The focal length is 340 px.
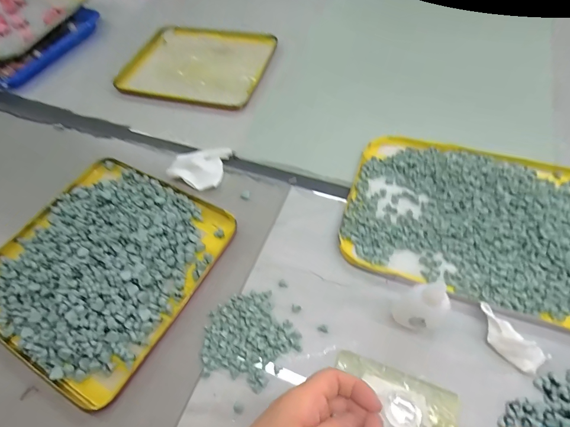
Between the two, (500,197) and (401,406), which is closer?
(401,406)

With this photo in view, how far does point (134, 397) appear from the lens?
0.314 m

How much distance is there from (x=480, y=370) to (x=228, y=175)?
1.150ft

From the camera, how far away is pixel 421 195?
42.5cm

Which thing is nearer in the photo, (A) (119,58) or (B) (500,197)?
(B) (500,197)

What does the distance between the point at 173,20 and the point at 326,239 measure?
2.352 feet

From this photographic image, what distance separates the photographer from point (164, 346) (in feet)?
1.109

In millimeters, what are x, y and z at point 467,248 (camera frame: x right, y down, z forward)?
(197, 38, 380)

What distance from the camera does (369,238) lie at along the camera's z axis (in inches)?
15.22

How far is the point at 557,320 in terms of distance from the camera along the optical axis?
33.7 centimetres

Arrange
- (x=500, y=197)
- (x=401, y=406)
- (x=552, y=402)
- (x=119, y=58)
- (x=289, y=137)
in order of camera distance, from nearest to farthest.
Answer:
(x=401, y=406), (x=552, y=402), (x=500, y=197), (x=289, y=137), (x=119, y=58)

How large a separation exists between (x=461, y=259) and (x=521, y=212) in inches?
3.46

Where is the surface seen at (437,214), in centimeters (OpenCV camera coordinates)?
(17.6, 0.1, 40.4)

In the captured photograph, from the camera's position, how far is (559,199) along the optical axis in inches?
15.67

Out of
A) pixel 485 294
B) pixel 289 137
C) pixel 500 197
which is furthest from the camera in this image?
pixel 289 137

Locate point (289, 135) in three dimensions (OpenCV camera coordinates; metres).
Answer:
(0.007, -0.118, 0.521)

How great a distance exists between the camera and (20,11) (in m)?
0.693

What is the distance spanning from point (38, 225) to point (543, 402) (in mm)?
562

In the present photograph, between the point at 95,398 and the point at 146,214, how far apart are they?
20.0 centimetres

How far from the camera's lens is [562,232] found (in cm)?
36.9

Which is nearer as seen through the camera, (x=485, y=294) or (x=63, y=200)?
(x=485, y=294)

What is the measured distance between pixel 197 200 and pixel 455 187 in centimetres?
31.4

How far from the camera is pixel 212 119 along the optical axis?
1.786 ft
